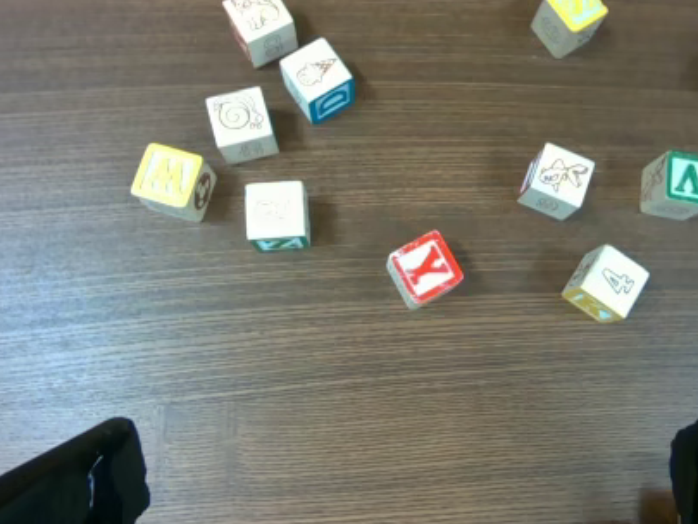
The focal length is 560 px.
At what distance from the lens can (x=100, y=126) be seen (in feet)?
1.125

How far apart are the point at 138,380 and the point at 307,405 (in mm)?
90

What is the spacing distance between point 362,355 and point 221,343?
7.7cm

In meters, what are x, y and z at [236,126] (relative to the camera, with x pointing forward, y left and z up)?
(0.308, 0.059, 0.073)

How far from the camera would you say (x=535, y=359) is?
30.7 cm

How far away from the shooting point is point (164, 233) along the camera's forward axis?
32.8 cm

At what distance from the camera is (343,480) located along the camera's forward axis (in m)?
0.298

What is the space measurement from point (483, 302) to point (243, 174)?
0.157 m

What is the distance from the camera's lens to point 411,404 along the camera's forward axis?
0.999ft

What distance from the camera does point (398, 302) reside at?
1.037 feet

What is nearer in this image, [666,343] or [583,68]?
[666,343]

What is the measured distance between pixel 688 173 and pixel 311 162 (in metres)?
0.218

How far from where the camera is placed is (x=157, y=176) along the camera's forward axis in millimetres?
303

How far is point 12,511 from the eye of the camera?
7.2cm

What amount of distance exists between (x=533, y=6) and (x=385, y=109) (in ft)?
0.412

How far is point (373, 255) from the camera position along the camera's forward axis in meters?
0.322

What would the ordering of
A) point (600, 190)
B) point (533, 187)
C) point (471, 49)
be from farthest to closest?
1. point (471, 49)
2. point (600, 190)
3. point (533, 187)

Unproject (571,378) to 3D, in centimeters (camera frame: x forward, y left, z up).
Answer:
(30.4, -12.5, -6.6)

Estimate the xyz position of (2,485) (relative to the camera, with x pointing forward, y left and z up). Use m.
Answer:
(0.075, 0.042, -0.028)

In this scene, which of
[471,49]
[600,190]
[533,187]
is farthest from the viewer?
[471,49]

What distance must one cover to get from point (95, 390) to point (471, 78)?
279 millimetres

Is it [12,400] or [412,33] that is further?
[412,33]

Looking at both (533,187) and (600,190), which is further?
(600,190)
